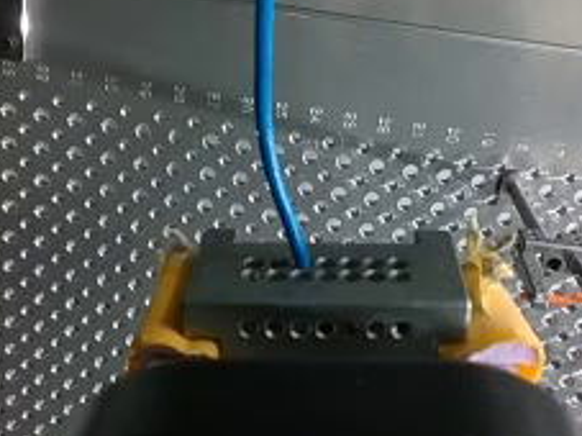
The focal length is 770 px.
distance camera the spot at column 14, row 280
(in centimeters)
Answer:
Maybe 50.5 centimeters.
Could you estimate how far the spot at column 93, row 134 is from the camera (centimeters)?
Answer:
I'd say 46.5 centimeters.
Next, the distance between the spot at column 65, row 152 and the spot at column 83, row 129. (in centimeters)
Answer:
Around 1.9 centimeters.
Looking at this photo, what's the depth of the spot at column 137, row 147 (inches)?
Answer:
Estimated at 18.3 inches.
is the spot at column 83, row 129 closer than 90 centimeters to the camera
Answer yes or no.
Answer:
Yes.
